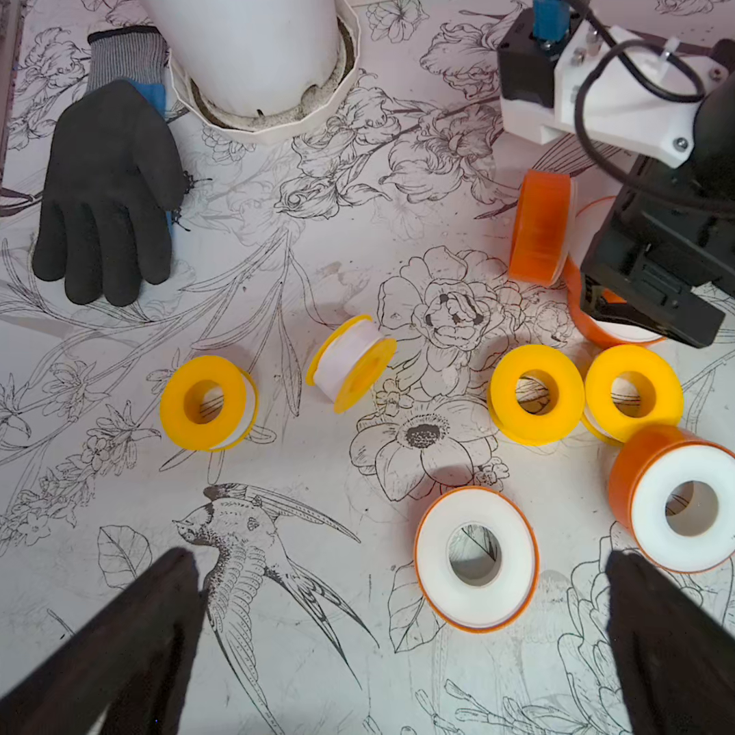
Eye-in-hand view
Input: A curtain is raised over the photo from its bottom edge. Which of the sealing tape or the white-faced roll gets covered first?
Output: the white-faced roll
Input: After rotating the image 180 degrees, would the sealing tape be shown higher than the white-faced roll?
Output: no
